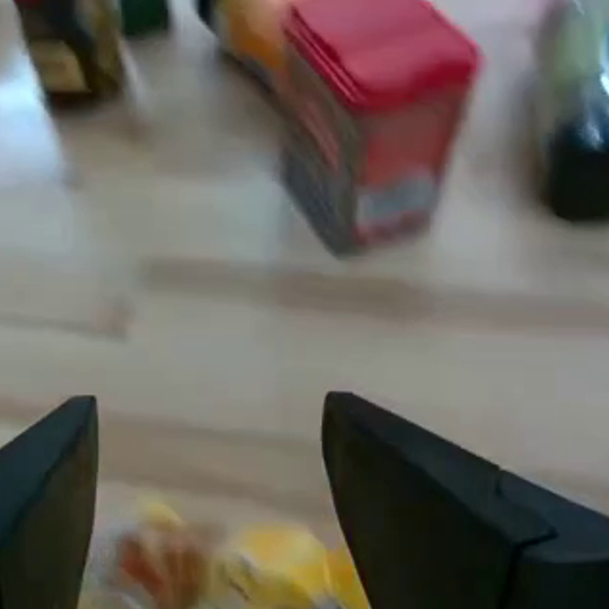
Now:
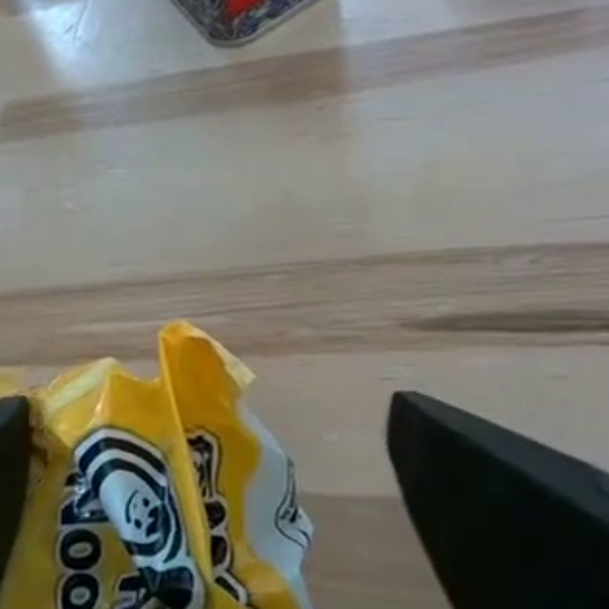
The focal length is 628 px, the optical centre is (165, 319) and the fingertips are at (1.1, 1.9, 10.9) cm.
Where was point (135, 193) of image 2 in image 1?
[257, 363]
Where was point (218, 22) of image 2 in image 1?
[338, 235]
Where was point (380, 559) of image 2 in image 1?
out of view
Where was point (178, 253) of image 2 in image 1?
[291, 422]
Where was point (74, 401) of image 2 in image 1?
[301, 567]
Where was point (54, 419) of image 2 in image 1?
[281, 574]
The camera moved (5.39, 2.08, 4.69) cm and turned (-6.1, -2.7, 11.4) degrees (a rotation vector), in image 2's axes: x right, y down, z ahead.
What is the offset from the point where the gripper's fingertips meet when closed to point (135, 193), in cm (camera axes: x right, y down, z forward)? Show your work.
In image 1: (257, 363)
Lens distortion: small
With the camera's turn undone = (257, 363) rotated by (6.1, 2.7, -11.4) degrees = (288, 274)
Shift in x = 288 − 135 = 153 px
Pixels from centre = 288 − 165 = 123 px
Depth = (focal length × move right − pixels from centre × move ahead) ÷ shift = (628 × 5.39 − 123 × 4.69) ÷ 153 = (3384.92 − 576.87) ÷ 153 = 2808.05 ÷ 153 = 18.4 cm
Right of the camera = (x − centre x) × depth ÷ focal length = (135 − 165) × 18.4 ÷ 628 = -0.9 cm
Down from the camera = (y − centre y) × depth ÷ focal length = (193 − 319) × 18.4 ÷ 628 = -3.7 cm
From the fingertips = (right, down, depth) − fingertips = (-0.9, -3.7, 18.4) − (1.1, 1.9, 10.9) = (-2.0, -5.6, 7.5) cm
Would the fingertips close on that exact spot? no
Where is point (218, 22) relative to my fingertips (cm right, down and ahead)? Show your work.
In image 1: (338, 235)
Lens distortion: small
With the camera's turn undone = (338, 235) rotated by (6.1, 2.7, -11.4) degrees = (347, 127)
Shift in x = 347 − 218 = 129 px
Pixels from centre = 347 − 165 = 182 px
Depth = (focal length × move right − pixels from centre × move ahead) ÷ shift = (628 × 5.39 − 182 × 4.69) ÷ 129 = (3384.92 − 853.58) ÷ 129 = 2531.34 ÷ 129 = 19.6 cm
Right of the camera = (x − centre x) × depth ÷ focal length = (218 − 165) × 19.6 ÷ 628 = 1.7 cm
Down from the camera = (y − centre y) × depth ÷ focal length = (22 − 319) × 19.6 ÷ 628 = -9.3 cm
From the fingertips = (right, down, depth) − fingertips = (1.7, -9.3, 19.6) − (1.1, 1.9, 10.9) = (0.6, -11.2, 8.7) cm
Would the fingertips close on that exact spot? no
